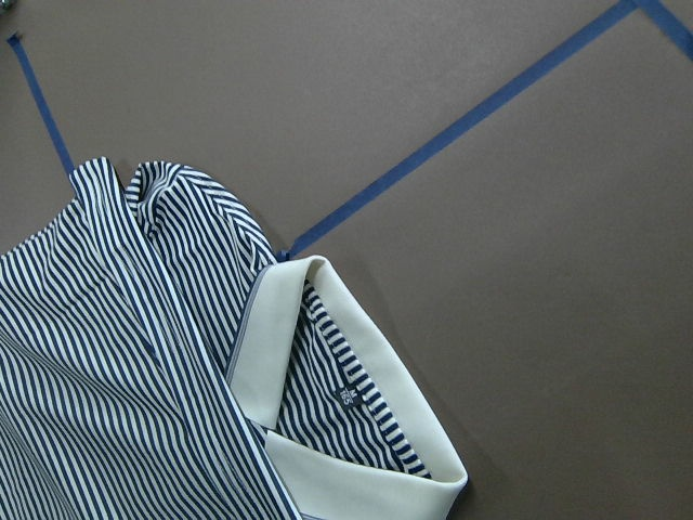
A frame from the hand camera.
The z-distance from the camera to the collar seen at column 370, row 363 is 31 centimeters.
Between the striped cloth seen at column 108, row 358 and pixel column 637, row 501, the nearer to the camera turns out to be pixel column 637, row 501.
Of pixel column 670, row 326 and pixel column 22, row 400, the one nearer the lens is pixel column 670, row 326.
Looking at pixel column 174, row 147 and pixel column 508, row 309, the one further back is pixel column 174, row 147.
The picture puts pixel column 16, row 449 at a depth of 40 centimeters.
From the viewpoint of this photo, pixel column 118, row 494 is 36 centimeters away.
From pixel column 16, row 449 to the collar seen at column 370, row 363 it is 31 centimeters.
